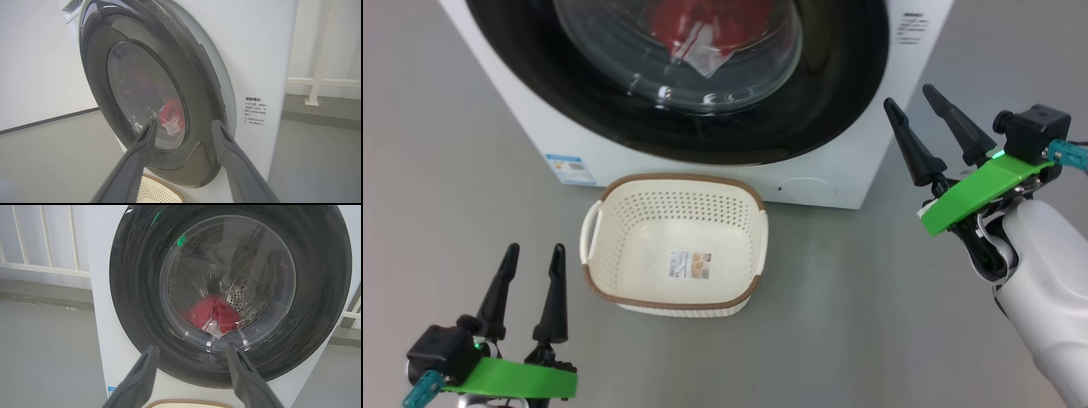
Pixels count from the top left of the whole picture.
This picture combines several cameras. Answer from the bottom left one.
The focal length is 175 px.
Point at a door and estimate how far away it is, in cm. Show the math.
Pixel: (133, 283)
Edge pixels: (110, 291), (348, 291)
Span in the image = 348 - 110 = 238 px
Physical span ~ 45.8 cm
Distance from the camera = focal length * physical span / span in the image = 175 * 45.8 / 238 = 33.7 cm
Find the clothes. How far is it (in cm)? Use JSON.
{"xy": [212, 316], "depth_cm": 49.3}
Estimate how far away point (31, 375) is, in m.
0.63
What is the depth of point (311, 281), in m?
0.33
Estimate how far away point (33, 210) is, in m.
0.91
